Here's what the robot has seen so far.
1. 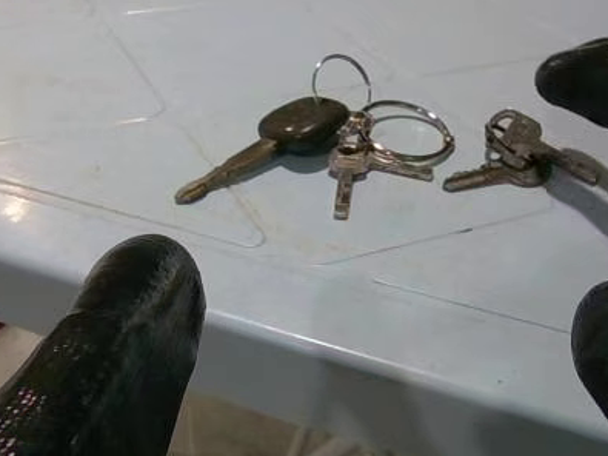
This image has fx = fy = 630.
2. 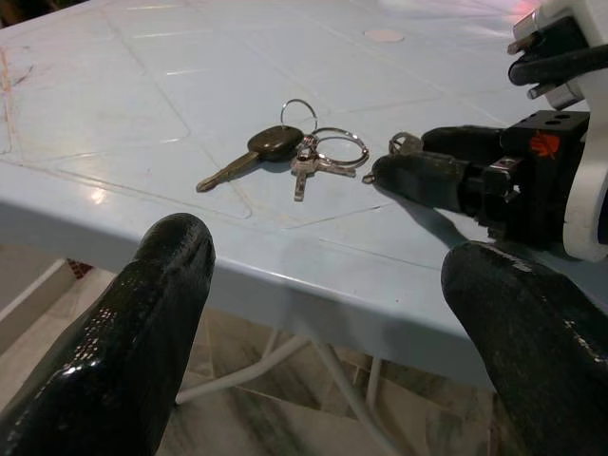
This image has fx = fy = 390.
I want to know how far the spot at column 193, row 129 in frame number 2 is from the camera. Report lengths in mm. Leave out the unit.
277
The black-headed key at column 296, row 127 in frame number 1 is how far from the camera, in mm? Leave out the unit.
249
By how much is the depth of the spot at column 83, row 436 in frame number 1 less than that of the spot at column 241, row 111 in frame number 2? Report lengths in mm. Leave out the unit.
239
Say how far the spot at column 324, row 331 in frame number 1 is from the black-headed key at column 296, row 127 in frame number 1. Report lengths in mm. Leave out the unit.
95
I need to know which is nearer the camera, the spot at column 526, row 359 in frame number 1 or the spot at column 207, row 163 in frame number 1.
spot at column 526, row 359 in frame number 1
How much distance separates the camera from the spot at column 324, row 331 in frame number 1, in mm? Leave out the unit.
185
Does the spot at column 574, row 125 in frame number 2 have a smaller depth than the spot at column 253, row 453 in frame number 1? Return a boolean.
true
